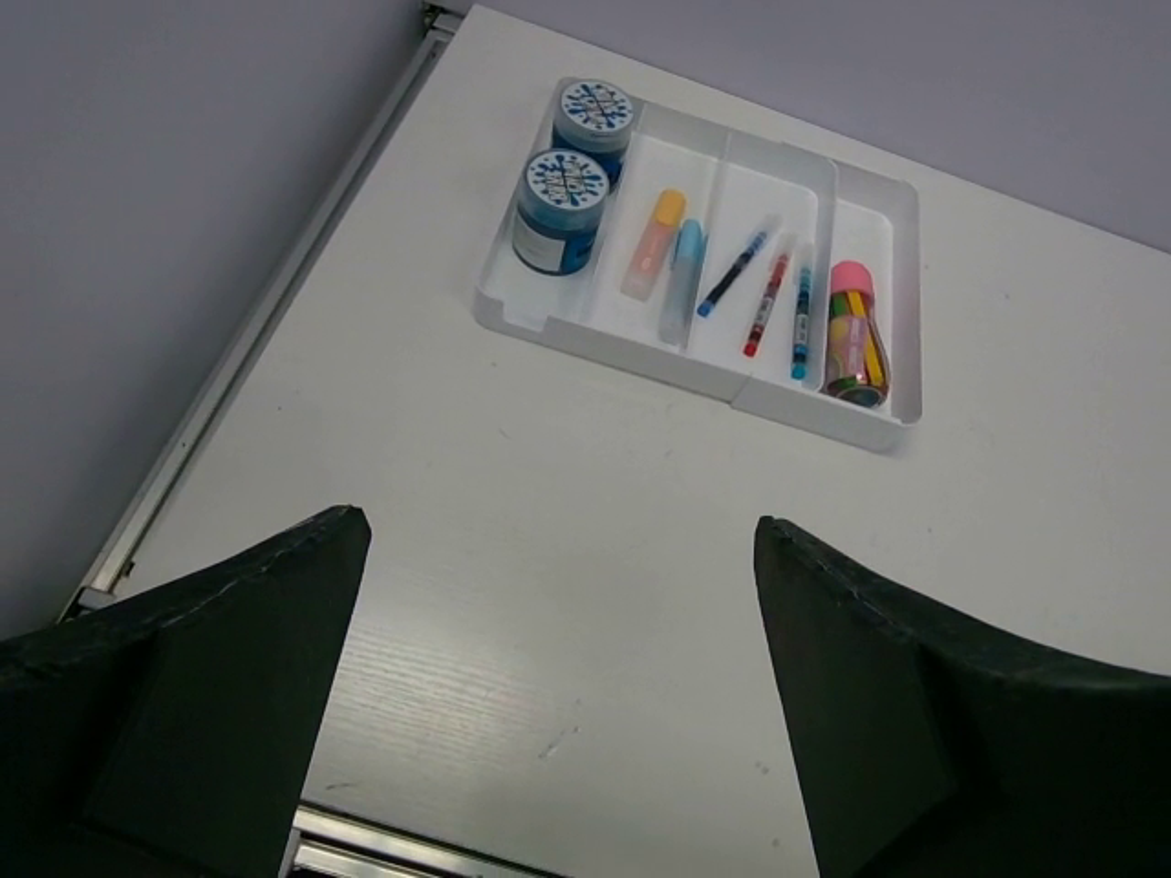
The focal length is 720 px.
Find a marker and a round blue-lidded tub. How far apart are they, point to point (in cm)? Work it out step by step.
Marker: pixel (771, 227), depth ~ 63.4 cm
Round blue-lidded tub: pixel (562, 191), depth ~ 51.2 cm
Gap in the image plane ~ 18.1 cm
Depth gap = 63.4 - 51.2 = 12.2 cm
Straight-line distance = sqrt(gap in the image plane**2 + depth gap**2) = sqrt(18.1**2 + 12.2**2) = 21.8 cm
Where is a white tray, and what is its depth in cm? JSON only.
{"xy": [738, 178], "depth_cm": 65.7}
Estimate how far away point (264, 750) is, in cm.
10.5
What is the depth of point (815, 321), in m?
0.58
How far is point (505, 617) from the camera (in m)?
0.44
